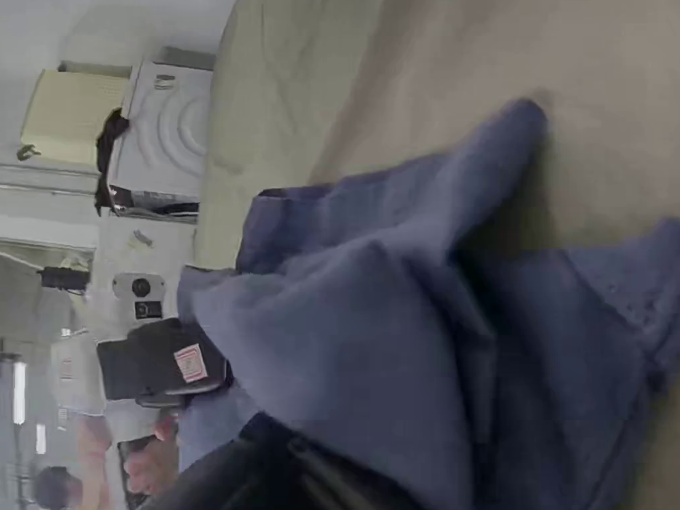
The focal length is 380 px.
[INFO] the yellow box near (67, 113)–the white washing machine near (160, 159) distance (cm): 59
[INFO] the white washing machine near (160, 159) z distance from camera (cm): 129
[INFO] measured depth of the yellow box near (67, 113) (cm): 141
